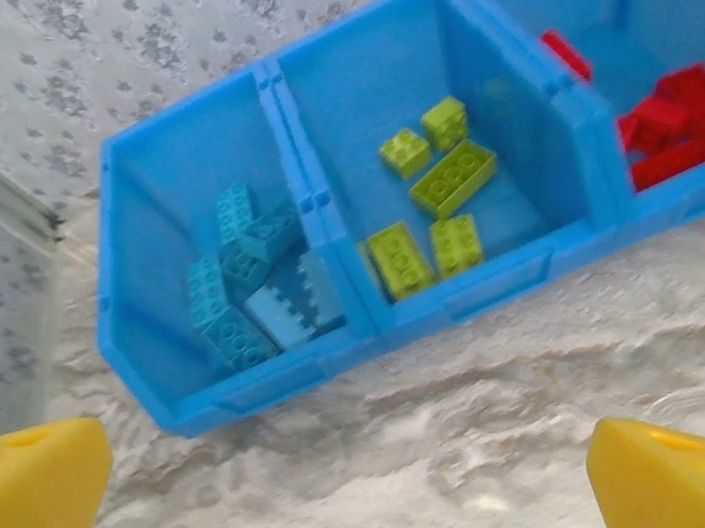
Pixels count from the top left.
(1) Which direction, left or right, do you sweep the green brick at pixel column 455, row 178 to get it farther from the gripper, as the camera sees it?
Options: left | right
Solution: right
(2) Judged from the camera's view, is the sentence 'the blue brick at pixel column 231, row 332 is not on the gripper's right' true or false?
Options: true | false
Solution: true
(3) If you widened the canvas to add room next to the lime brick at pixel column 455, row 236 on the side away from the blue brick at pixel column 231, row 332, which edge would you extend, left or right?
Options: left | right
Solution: right
